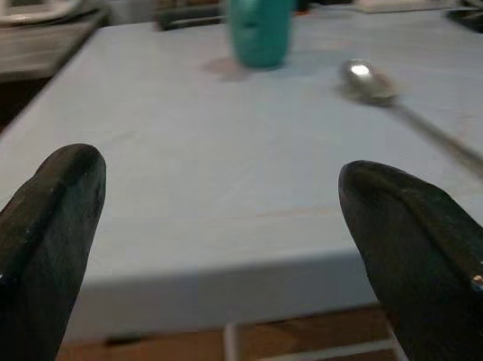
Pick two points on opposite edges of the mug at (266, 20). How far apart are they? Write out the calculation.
Actual size ≈ 7.8 cm
Edge pixels: (224, 14), (291, 25)
Size in the image = √((291 - 224)² + (25 - 14)²) = 68 px
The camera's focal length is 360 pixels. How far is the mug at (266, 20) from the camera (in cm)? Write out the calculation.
Distance = focal length · actual size / size in the image = 360 · 7.8 / 68 = 41.3 cm
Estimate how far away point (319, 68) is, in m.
0.42
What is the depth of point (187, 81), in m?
0.41
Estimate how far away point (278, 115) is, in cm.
31.1
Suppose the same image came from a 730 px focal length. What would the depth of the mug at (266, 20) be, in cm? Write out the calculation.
Distance = focal length · actual size / size in the image = 730 · 7.8 / 68 = 83.7 cm
